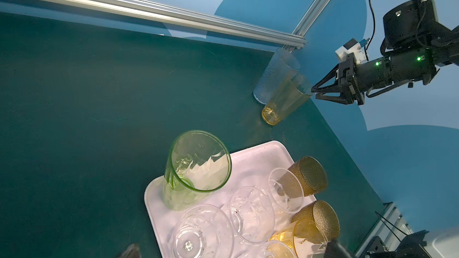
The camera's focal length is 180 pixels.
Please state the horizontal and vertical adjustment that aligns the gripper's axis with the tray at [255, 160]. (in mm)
right: 56; down: 164
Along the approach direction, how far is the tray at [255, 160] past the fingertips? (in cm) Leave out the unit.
32
